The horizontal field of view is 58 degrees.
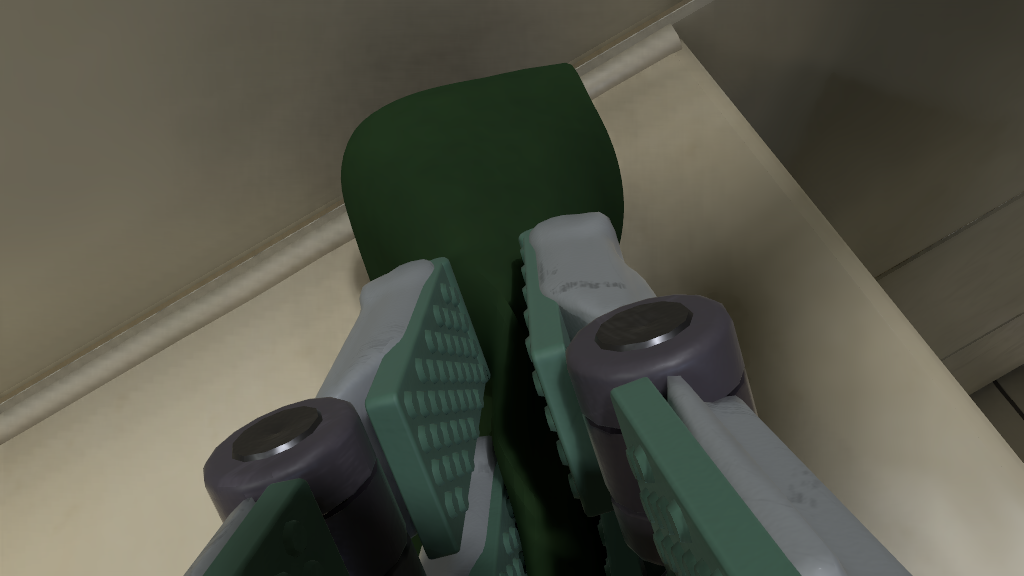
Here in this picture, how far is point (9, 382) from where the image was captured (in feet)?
0.77

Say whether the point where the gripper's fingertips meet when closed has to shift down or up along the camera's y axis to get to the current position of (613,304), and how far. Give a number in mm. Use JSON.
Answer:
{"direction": "up", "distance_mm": 20}

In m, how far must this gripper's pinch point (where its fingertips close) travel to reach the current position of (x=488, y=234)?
0.04

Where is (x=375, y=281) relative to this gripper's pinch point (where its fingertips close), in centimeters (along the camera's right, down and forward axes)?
(-2.2, -2.3, 0.4)

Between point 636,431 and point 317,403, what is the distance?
38 mm

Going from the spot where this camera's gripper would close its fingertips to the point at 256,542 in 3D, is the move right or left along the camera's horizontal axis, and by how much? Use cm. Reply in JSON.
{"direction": "left", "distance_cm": 2.4}

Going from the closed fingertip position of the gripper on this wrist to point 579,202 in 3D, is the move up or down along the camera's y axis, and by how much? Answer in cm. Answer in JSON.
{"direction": "up", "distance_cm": 3.7}

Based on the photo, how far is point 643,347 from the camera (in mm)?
82

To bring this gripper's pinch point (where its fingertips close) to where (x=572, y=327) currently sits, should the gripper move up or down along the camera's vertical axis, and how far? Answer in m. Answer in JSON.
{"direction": "up", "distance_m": 0.017}

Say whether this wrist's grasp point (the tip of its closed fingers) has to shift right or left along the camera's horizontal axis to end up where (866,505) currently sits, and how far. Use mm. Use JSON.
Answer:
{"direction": "right", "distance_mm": 69}

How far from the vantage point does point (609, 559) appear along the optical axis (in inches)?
4.24

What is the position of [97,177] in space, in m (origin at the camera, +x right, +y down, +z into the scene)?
(-0.087, -0.023, 0.195)

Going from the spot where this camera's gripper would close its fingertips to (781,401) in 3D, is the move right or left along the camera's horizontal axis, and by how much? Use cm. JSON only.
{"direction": "right", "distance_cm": 5.5}

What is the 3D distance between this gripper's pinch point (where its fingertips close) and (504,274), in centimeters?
2.7

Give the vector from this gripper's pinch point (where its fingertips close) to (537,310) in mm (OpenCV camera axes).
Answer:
(0, -19, -25)

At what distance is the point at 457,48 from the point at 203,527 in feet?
0.42

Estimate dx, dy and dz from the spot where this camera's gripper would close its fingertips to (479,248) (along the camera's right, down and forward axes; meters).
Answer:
(-0.008, -0.028, 0.017)

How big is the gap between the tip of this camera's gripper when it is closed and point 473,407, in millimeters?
11

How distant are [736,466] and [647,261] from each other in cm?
16.2

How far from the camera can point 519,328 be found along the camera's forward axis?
133mm
